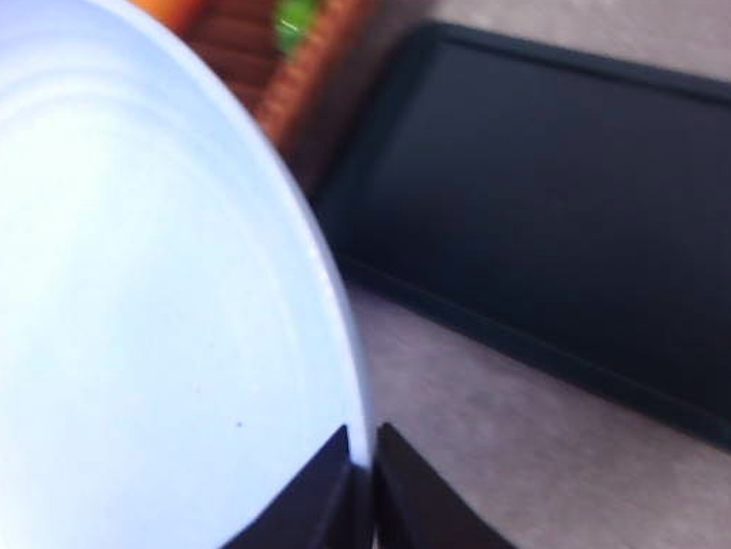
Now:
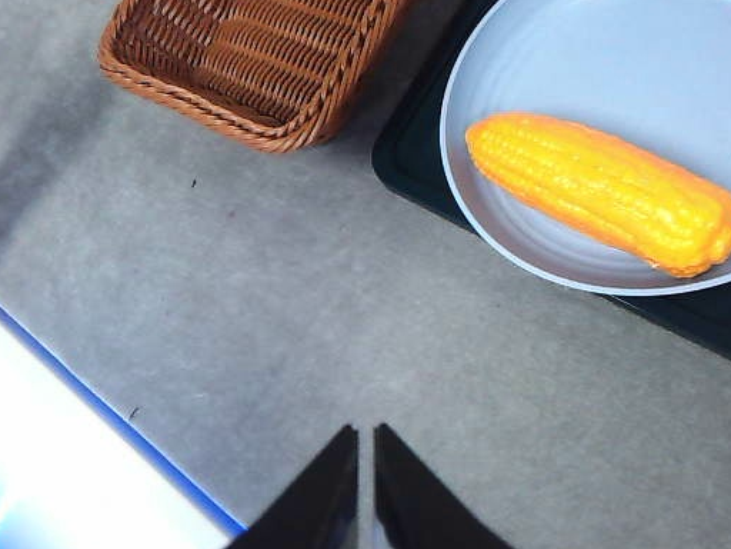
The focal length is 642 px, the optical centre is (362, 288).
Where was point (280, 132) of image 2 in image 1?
hidden
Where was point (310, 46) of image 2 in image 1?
hidden
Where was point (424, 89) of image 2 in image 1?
[343, 158]
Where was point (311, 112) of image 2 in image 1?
hidden
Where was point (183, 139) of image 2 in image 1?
hidden
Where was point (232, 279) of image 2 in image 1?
hidden
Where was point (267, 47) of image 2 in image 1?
hidden
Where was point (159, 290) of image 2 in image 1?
hidden
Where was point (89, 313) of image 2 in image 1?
out of view
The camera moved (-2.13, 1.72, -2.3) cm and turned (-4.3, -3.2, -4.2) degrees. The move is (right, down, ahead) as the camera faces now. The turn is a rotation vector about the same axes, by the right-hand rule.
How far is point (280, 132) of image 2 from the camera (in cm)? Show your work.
Match in image 1: hidden, so can't triangulate
Estimated depth ≈ 35.1 cm
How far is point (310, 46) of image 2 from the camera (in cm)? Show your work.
Match in image 1: hidden, so can't triangulate
Estimated depth ≈ 43.1 cm
